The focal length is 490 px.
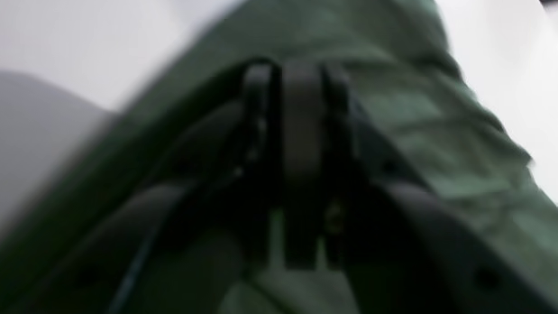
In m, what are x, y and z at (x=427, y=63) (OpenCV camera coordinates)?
(0.089, -0.056, 0.287)

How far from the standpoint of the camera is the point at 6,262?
14.4 cm

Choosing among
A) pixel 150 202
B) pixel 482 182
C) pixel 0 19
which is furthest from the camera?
pixel 482 182

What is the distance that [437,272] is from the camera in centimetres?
6.5

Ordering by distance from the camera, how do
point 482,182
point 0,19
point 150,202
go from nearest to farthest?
point 150,202
point 0,19
point 482,182

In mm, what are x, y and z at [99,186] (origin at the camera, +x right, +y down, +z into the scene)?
(-58, 9, 162)

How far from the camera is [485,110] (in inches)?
12.95

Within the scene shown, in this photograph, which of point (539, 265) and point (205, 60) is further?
point (539, 265)

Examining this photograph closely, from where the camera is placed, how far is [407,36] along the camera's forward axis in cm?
27.5

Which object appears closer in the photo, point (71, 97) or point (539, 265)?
point (71, 97)

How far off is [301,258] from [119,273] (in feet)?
0.157

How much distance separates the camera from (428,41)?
0.284 metres

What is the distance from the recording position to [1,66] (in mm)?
144

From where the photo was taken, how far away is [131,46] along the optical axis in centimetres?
17.2

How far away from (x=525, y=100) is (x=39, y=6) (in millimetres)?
371

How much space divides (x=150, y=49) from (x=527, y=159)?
307 mm

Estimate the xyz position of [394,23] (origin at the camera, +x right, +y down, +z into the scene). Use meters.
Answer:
(0.065, -0.075, 0.269)

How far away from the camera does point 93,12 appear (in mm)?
163

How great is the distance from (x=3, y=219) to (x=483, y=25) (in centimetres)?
34.0

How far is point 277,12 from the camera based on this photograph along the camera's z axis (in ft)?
0.717

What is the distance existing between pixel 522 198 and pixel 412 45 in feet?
0.565

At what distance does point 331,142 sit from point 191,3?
117mm
